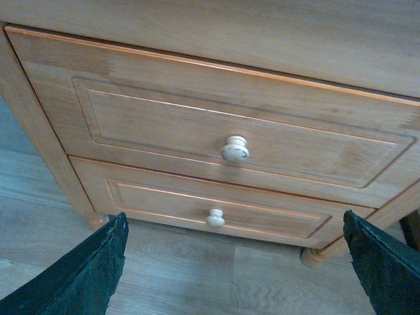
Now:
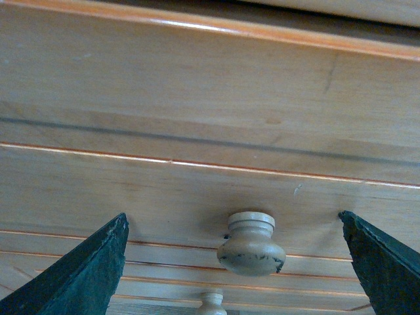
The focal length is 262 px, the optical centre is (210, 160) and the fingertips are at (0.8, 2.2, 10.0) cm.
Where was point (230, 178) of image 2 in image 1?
[227, 118]
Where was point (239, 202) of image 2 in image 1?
[231, 131]
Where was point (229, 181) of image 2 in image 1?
[227, 119]
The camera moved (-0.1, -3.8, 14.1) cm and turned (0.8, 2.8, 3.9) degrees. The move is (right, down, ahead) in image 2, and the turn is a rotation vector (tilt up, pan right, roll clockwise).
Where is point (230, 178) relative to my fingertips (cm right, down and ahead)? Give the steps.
Same point in image 1: (227, 118)
Lens distortion: small
With the camera's turn undone = (227, 118) rotated by (-0.8, -2.8, -3.9) degrees = (211, 121)
Parallax in y = 121 - 178 = -57 px
Pixels from centre = 121 - 160 = -39 px
Depth = (focal length * move down - pixels from centre * move ahead) / parallax = (262 * (-3.8) - (-39) * 14.1) / (-57) = (-995.6 - (-549.9)) / (-57) = -445.7 / (-57) = 7.8 cm
Right of the camera = (x - centre x) * depth / focal length = (230 - 210) * 7.8 / 262 = 0.6 cm
Down from the camera = (y - centre y) * depth / focal length = (178 - 160) * 7.8 / 262 = 0.5 cm
From the fingertips = (right, down, depth) - fingertips = (0.6, 0.5, 7.8) - (0.8, 2.2, 10.0) = (-0.2, -1.7, -2.2) cm
Is that point where the fingertips would close? no
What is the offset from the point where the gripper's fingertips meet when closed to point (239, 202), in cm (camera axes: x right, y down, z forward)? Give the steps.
Same point in image 1: (231, 131)
Lens distortion: small
With the camera's turn undone = (231, 131) rotated by (-0.8, -2.8, -3.9) degrees = (216, 134)
Parallax in y = 134 - 202 = -68 px
Pixels from centre = 134 - 160 = -26 px
Depth = (focal length * move down - pixels from centre * move ahead) / parallax = (262 * (-3.8) - (-26) * 14.1) / (-68) = (-995.6 - (-366.6)) / (-68) = -629 / (-68) = 9.2 cm
Right of the camera = (x - centre x) * depth / focal length = (239 - 210) * 9.2 / 262 = 1.0 cm
Down from the camera = (y - centre y) * depth / focal length = (202 - 160) * 9.2 / 262 = 1.5 cm
From the fingertips = (right, down, depth) - fingertips = (1.0, 1.5, 9.2) - (0.8, 2.2, 10.0) = (0.2, -0.7, -0.8) cm
Is that point where the fingertips would close? maybe
